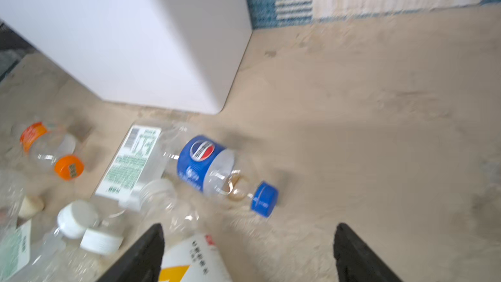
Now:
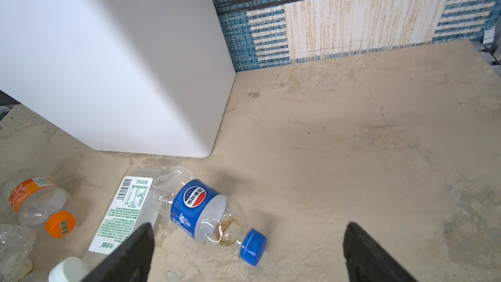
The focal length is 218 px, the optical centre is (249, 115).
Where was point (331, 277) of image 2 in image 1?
hidden
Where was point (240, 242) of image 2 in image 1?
[251, 194]
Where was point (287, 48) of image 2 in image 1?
[310, 5]
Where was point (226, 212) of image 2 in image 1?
[234, 169]
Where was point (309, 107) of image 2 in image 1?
[331, 69]
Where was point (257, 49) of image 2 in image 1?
[277, 5]
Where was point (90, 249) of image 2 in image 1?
[97, 192]
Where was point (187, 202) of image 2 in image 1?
[195, 155]
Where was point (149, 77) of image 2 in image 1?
[159, 12]
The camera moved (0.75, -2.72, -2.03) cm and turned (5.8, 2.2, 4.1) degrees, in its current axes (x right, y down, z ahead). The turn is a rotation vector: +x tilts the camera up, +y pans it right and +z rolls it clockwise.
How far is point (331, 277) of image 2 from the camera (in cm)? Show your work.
Same point in image 1: hidden, so can't triangulate
Depth by eye ≈ 23.1 cm
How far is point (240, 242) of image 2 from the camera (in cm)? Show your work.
Same point in image 1: (251, 194)
Lens distortion: small, but non-square pixels can throw off triangulation
Depth by eye ≈ 24.6 cm
